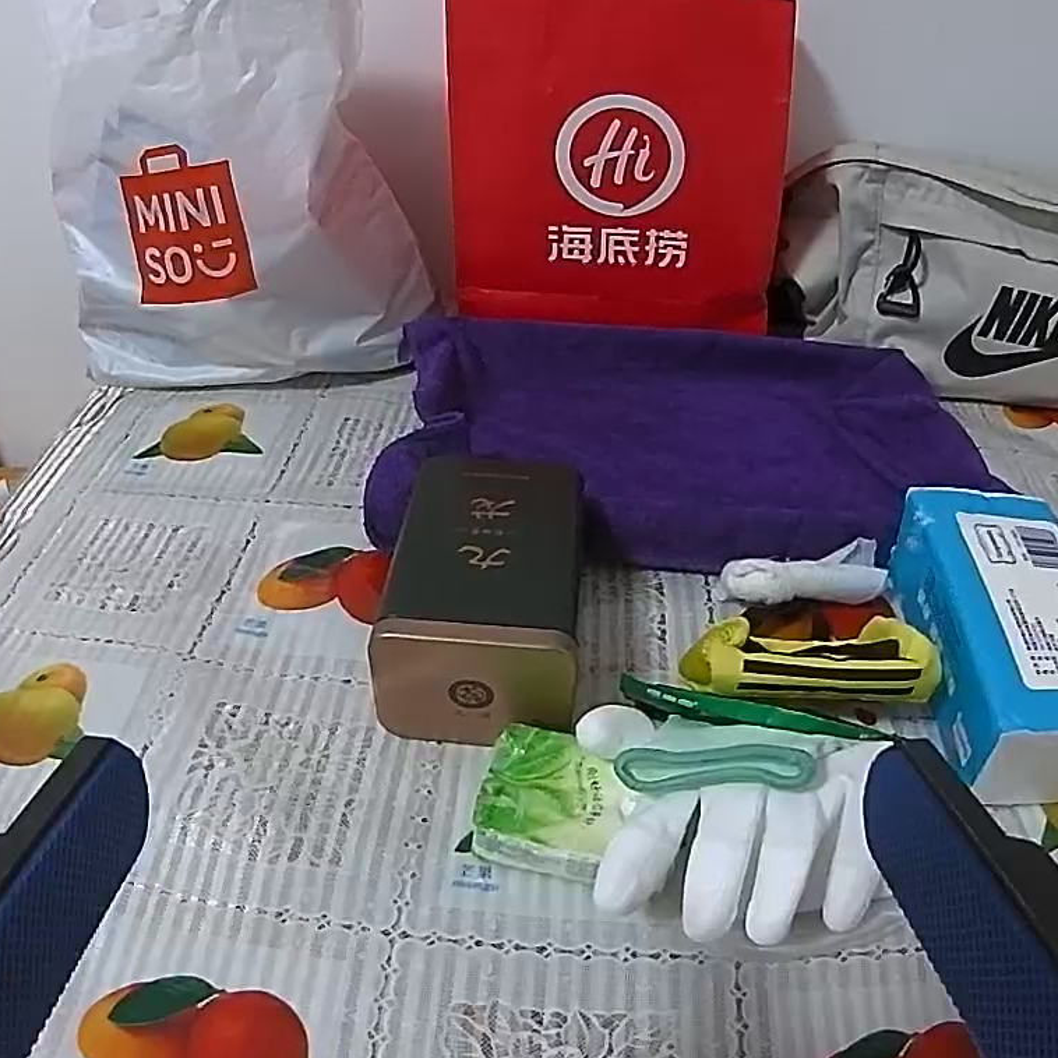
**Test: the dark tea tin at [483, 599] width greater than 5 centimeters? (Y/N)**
Y

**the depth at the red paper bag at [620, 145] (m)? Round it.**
0.53 meters

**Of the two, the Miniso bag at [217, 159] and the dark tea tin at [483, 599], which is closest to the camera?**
The dark tea tin

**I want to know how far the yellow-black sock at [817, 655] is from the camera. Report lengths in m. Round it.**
0.33 meters

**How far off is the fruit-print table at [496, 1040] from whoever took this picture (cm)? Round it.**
25 centimeters

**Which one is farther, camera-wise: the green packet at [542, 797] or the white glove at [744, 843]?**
The green packet

